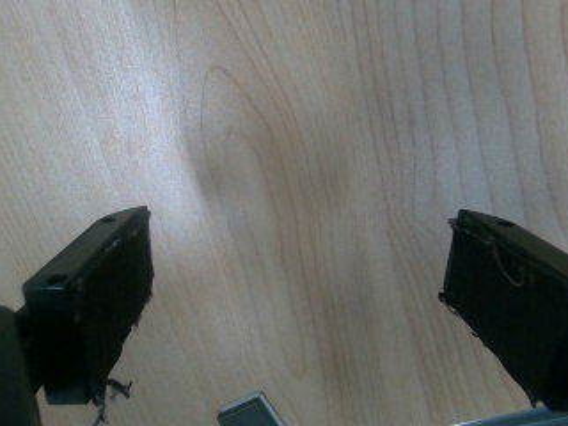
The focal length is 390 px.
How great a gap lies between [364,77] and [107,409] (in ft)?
0.56

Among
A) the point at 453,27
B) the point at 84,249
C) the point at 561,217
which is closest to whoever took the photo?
the point at 84,249

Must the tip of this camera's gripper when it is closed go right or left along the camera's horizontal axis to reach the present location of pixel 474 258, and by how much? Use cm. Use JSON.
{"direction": "right", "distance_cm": 4.3}

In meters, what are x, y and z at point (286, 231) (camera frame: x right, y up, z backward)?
(0.001, -0.007, -0.144)

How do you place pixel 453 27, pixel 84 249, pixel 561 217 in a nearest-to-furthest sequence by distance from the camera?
pixel 84 249
pixel 453 27
pixel 561 217

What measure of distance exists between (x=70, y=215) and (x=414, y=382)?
0.509 feet

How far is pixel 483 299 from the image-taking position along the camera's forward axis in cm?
9.0

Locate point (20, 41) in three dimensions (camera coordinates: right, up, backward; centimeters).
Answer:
(-8.6, 5.6, -12.0)

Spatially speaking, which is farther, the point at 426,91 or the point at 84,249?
the point at 426,91

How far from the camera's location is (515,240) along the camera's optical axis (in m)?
0.08

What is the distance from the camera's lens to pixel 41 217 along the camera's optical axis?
13.6 centimetres

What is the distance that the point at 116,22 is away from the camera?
0.12 metres

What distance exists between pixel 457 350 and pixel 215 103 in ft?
0.45

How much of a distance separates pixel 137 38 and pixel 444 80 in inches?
4.03

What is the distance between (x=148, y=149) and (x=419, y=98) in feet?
0.31

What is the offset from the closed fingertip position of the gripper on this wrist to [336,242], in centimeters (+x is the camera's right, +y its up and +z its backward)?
(1.8, -0.5, -3.4)

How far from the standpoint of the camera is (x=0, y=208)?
135 mm

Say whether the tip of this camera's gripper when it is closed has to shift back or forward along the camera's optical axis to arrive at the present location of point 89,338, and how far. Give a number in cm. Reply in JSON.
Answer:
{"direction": "back", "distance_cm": 4.6}

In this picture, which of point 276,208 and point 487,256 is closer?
point 487,256

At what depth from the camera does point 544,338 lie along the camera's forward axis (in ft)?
0.24

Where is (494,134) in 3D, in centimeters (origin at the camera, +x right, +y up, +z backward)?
(7.3, 2.8, -13.8)

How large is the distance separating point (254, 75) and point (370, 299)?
95mm

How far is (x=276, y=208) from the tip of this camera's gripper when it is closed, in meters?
0.03

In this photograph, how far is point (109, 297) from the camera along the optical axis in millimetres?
74

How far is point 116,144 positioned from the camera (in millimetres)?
131

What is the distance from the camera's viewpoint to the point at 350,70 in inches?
5.08

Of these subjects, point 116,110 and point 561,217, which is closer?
point 116,110
